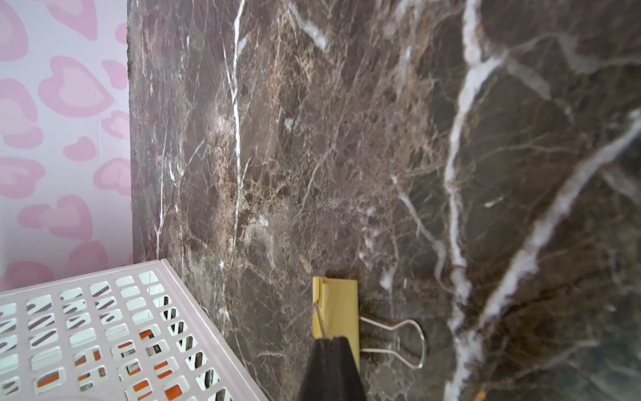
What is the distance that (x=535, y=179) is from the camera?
0.084m

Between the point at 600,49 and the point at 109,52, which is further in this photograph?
the point at 109,52

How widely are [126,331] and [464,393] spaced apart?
0.264 m

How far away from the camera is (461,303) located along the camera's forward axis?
0.330ft

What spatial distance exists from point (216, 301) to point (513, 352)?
0.764 ft

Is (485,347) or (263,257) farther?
(263,257)

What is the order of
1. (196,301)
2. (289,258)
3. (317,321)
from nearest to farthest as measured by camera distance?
(317,321), (289,258), (196,301)

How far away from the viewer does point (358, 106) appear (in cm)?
12.8

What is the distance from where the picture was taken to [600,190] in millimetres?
74

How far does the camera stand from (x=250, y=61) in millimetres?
185

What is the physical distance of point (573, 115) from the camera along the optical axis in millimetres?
78

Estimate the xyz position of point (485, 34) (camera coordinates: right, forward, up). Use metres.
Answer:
(0.060, 0.092, 0.056)

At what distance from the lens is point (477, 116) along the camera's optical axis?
0.095 m

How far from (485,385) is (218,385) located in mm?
191

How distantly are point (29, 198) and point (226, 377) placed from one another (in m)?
0.387

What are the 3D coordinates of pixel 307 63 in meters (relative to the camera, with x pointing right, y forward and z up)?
(-0.008, 0.150, 0.074)

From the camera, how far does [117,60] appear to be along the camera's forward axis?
39.4cm
